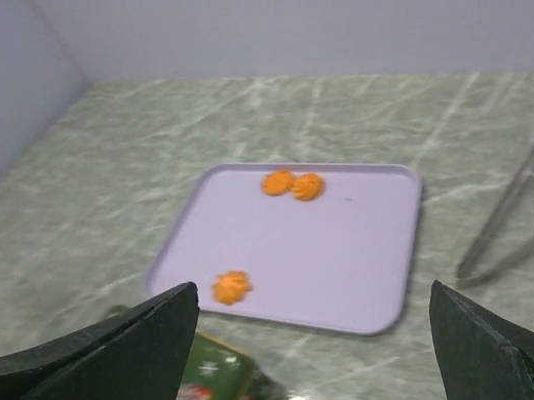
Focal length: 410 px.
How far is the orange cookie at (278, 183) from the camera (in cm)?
56.6
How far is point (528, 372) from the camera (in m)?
0.076
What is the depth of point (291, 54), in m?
0.664
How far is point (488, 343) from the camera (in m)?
0.095
